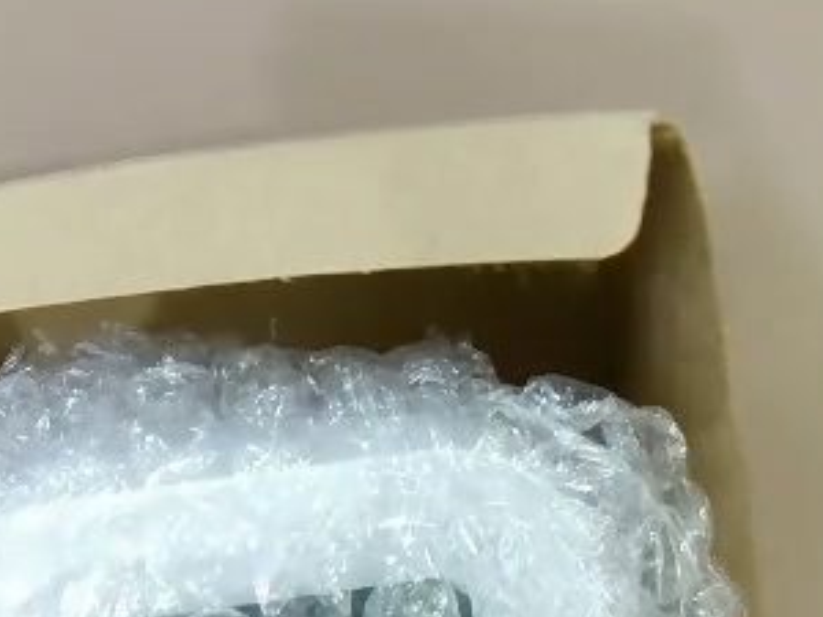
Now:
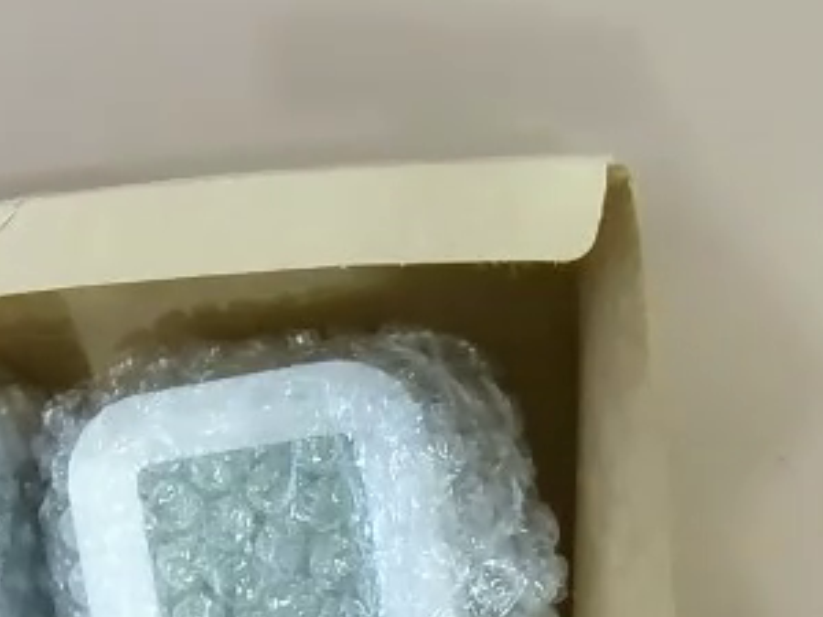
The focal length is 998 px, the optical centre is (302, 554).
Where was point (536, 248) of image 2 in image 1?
[559, 241]
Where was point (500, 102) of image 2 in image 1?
[519, 64]
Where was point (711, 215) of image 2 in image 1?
[779, 194]
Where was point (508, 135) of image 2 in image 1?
[531, 104]
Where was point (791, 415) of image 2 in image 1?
out of view
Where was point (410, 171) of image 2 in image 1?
[380, 139]
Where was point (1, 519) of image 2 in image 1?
out of view
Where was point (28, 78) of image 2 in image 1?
out of view
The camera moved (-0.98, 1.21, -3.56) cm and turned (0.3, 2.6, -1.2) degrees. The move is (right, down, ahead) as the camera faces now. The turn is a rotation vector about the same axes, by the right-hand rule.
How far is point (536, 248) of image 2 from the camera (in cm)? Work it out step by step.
Match in image 1: (559, 241)
Lens distortion: too large to triangulate
Estimated depth ~ 12.1 cm
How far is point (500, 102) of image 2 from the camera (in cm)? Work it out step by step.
Match in image 1: (519, 64)
Lens distortion: too large to triangulate
Estimated depth ~ 19.8 cm
